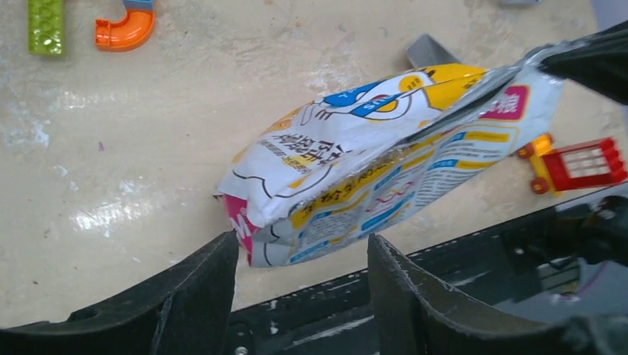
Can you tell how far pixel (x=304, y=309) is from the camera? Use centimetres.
47.7cm.
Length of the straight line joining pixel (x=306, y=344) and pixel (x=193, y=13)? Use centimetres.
45.4cm.
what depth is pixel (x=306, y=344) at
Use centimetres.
46.9cm.
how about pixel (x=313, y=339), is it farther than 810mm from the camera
No.
